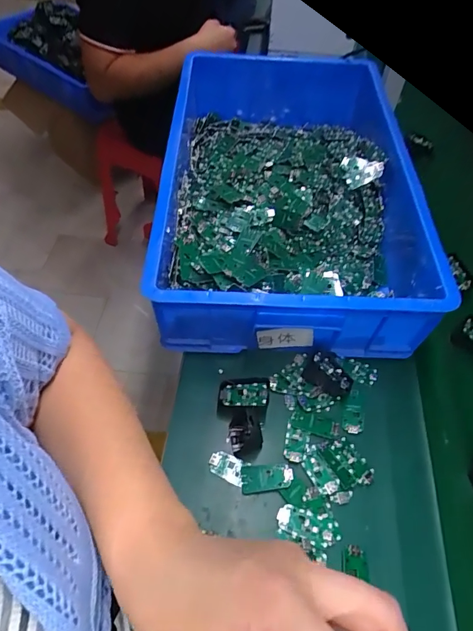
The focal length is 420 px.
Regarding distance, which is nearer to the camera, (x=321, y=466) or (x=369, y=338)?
(x=321, y=466)

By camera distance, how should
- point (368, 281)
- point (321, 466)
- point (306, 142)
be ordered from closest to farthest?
1. point (321, 466)
2. point (368, 281)
3. point (306, 142)

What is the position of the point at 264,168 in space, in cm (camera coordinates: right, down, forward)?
(5.4, -28.6, 80.7)

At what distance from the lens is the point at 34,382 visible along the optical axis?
25.3cm

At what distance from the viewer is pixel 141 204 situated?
6.670 feet

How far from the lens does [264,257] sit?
632 millimetres

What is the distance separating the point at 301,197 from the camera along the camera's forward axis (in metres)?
0.753

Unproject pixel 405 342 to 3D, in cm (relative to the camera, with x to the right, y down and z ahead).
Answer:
(24.7, 3.9, 60.5)

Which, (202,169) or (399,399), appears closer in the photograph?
(399,399)

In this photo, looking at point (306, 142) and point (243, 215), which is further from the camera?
point (306, 142)

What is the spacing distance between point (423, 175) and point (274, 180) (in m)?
0.519

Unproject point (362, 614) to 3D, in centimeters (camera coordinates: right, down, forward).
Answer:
(5.4, 12.9, 17.8)

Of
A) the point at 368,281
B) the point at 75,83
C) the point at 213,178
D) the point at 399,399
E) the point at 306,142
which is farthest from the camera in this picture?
the point at 75,83

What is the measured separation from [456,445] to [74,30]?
2.043 m

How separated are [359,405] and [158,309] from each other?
1.021ft

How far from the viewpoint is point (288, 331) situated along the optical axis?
598 mm

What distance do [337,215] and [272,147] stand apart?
8.47 inches

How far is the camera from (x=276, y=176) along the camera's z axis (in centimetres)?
78.9

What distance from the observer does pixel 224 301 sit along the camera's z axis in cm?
51.1

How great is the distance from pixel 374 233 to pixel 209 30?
81.8cm

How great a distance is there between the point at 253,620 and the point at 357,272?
1.999ft

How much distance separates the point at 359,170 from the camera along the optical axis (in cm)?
76.9

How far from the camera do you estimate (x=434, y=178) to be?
1.080 m
